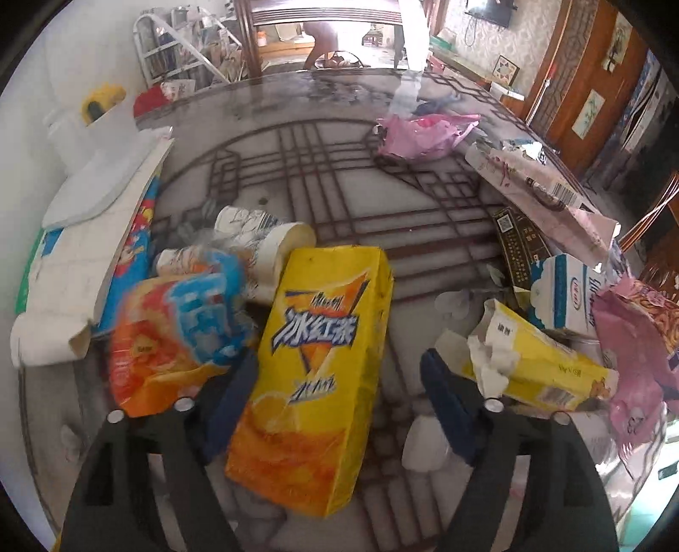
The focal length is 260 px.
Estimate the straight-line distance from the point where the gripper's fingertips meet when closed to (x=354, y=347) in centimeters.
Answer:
2.3

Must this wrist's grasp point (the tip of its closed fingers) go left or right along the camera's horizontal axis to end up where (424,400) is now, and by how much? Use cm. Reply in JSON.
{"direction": "right", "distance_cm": 5.3}

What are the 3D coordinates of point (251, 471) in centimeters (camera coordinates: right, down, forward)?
(-4.2, 8.8, 9.6)

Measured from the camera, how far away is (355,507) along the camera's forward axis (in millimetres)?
114

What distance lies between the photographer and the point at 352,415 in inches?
3.85

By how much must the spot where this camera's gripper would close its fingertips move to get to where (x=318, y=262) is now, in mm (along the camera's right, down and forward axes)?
(-11, -47, 3)

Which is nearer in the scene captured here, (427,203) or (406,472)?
(406,472)

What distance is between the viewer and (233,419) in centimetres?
7.9

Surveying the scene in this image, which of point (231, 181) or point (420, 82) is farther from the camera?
point (420, 82)

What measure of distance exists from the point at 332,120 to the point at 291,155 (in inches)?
3.55

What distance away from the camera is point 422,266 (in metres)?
0.187

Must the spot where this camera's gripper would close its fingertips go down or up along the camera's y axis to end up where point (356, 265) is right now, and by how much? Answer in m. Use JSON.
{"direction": "up", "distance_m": 0.045}

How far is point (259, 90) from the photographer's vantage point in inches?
12.96

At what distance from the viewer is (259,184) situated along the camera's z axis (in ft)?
0.721

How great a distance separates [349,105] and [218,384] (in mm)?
363

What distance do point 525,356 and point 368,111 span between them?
1.084 feet

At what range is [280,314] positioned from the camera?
127 millimetres

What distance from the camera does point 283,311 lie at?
5.02 inches

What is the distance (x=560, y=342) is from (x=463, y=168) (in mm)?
205

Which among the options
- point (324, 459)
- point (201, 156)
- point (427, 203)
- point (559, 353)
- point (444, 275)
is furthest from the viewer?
point (201, 156)

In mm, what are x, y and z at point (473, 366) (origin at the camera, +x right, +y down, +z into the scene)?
(68, 41, 116)

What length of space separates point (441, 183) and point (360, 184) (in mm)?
83

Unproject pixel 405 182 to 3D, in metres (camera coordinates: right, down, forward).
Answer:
(0.062, -0.098, 0.227)

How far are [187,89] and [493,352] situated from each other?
968 mm

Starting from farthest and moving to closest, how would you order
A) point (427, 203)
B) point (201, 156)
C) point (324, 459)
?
1. point (201, 156)
2. point (427, 203)
3. point (324, 459)

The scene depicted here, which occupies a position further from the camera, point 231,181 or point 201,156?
point 201,156

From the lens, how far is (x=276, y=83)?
0.343m
